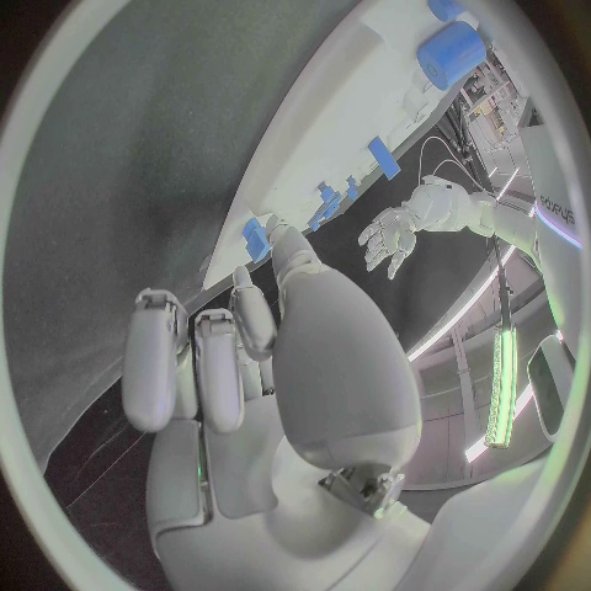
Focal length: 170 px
<question>Which is further into the scene, pixel (429,243) or pixel (180,264)?</question>
<answer>Pixel (429,243)</answer>
<question>Which is further into the scene, pixel (275,187) or pixel (217,163)?</question>
<answer>Pixel (275,187)</answer>
<question>Which is further into the scene, pixel (383,281) or pixel (376,223)?</question>
<answer>Pixel (383,281)</answer>
<question>How far from pixel (429,243) is pixel (383,281)? I need it in mm.</question>
<answer>Around 413 millimeters</answer>
<question>What is the distance between pixel (180,264) and pixel (275,187), measured point to point? I need it in mm.</question>
<answer>Around 79 millimeters</answer>
<question>Report the depth value at pixel (408,271). I need it in mm.</question>
<answer>Around 997 millimeters</answer>
<question>How far is pixel (408,271) away from pixel (376,223)? I need it in mm.</question>
<answer>Around 895 millimeters</answer>
